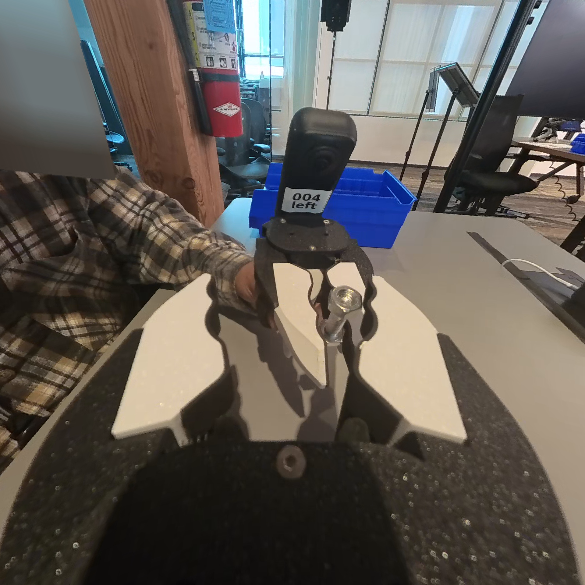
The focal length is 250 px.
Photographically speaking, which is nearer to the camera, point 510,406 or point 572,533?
point 572,533

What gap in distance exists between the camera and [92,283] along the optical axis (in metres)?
0.328

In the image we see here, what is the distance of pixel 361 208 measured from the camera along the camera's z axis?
430 millimetres

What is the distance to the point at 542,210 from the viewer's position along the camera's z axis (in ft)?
10.207

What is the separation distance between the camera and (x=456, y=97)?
1.567 metres

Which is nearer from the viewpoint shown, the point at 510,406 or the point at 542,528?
the point at 542,528

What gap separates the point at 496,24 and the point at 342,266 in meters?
5.814

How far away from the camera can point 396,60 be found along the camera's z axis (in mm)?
3850

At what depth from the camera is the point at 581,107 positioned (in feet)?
9.537

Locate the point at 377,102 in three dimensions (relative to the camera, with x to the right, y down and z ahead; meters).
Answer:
(1.443, -3.231, 4.175)

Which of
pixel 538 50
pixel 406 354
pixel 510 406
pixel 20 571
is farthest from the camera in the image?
pixel 538 50

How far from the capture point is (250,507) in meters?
0.043

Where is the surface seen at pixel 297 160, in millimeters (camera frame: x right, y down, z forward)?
(4, -92, 170)

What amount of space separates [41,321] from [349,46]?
5.338m

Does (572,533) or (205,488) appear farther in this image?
(572,533)

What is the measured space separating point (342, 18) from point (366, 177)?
3.117 m

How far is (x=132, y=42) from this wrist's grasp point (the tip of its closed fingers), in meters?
0.732

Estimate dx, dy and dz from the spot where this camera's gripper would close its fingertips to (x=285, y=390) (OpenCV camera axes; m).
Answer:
(-0.008, 0.109, 0.105)

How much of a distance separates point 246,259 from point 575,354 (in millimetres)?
415

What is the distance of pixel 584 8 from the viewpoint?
8.100 feet

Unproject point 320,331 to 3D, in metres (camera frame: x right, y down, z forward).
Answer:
(0.018, 0.025, 0.156)

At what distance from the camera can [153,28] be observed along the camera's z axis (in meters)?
0.505

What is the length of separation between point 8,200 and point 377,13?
5380 mm

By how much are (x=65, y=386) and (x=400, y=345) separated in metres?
0.323

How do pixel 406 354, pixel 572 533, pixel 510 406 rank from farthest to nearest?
pixel 510 406
pixel 572 533
pixel 406 354

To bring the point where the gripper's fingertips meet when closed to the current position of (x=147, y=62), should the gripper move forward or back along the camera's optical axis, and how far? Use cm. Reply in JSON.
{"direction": "forward", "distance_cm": 39.6}

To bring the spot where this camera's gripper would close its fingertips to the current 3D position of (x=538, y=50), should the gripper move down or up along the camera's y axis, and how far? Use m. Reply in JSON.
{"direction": "up", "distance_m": 2.622}
